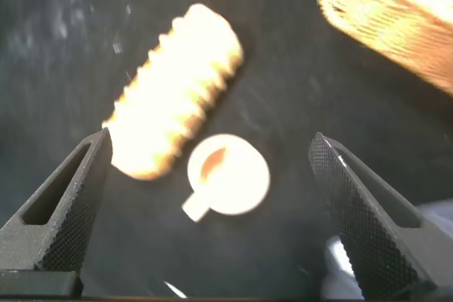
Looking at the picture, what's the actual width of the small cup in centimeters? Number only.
6.1
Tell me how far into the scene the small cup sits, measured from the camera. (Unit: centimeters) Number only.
22.7
